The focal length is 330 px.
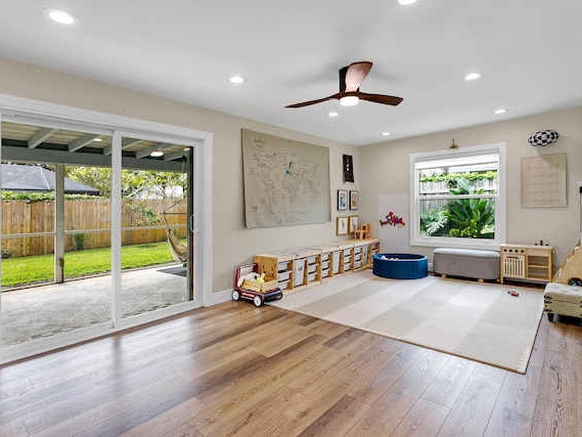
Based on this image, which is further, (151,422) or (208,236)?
(208,236)

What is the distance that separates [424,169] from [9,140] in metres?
5.73

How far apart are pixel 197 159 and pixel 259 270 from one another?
168cm

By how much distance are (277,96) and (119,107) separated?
1641 mm

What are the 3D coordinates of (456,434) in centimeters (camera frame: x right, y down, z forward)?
(88, 114, 171)

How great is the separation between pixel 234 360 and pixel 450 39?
300cm

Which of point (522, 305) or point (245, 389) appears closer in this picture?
point (245, 389)

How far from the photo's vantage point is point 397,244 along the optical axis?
6.26 meters

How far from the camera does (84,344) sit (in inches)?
120

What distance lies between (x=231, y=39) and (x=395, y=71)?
1526 mm

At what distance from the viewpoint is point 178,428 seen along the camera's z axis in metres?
1.84

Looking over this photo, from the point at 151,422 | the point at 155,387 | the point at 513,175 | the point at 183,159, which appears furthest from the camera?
the point at 513,175

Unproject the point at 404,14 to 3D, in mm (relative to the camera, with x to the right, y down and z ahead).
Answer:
(751, -1343, 2144)

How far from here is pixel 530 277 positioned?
15.2 ft

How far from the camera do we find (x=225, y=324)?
3.44 meters

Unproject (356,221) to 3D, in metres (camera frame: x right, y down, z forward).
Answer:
(1.35, 0.06, 6.69)

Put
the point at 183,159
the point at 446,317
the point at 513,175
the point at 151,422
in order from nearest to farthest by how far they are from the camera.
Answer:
the point at 151,422, the point at 446,317, the point at 183,159, the point at 513,175

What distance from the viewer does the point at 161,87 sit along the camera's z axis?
3436 mm

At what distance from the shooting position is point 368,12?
6.98 ft

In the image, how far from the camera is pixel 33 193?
306 centimetres

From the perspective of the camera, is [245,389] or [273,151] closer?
[245,389]

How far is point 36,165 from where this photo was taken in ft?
10.1

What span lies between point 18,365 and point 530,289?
581 cm
